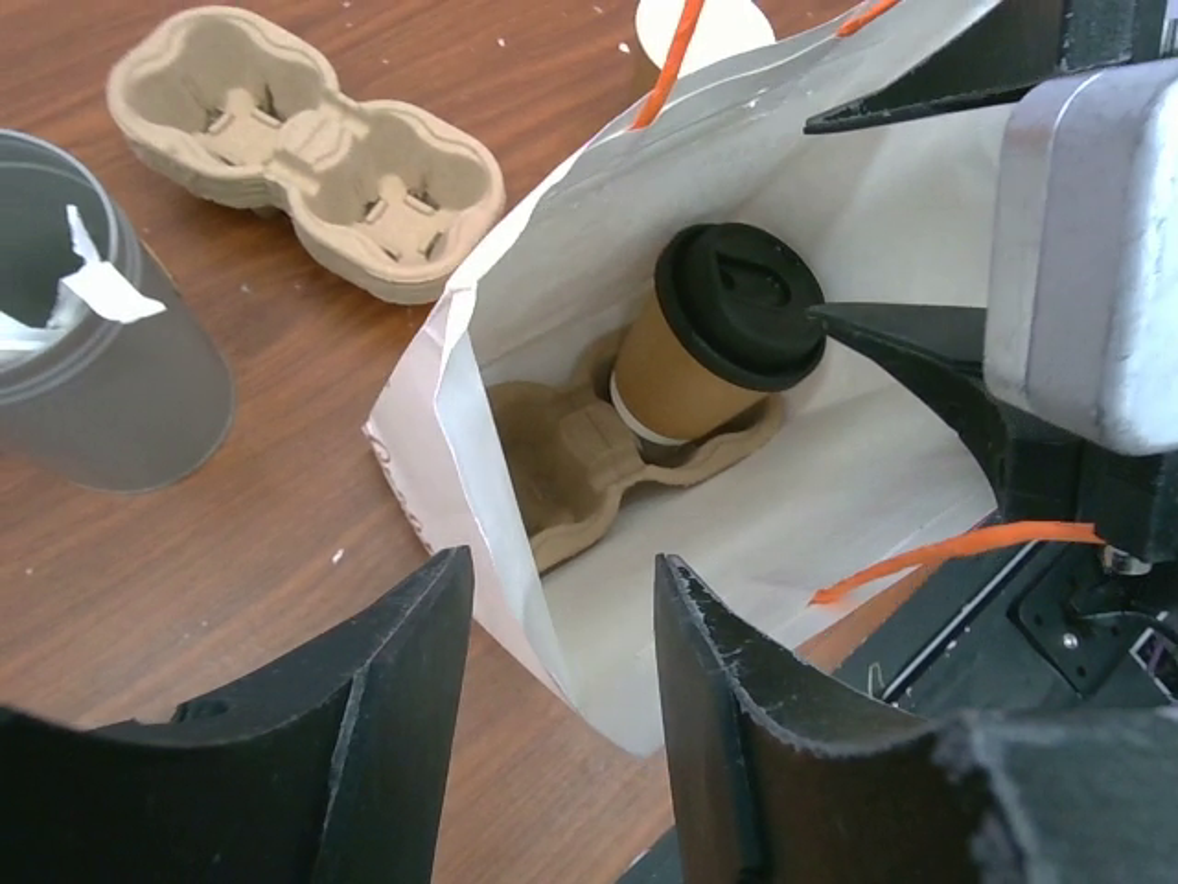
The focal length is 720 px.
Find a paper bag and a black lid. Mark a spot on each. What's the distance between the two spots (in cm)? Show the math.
Paper bag: pixel (886, 210), depth ≈ 30.2 cm
Black lid: pixel (733, 286), depth ≈ 33.1 cm
Difference in the image plane ≈ 6.5 cm
Depth difference = 33.1 − 30.2 = 2.9 cm
Total distance = √(difference in the image plane² + depth difference²) = √(6.5² + 2.9²) = 7.1 cm
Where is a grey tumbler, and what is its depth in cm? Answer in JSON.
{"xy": [120, 406], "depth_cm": 30.6}
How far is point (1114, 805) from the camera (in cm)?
3.2
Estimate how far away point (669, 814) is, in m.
0.389
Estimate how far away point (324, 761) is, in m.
0.067
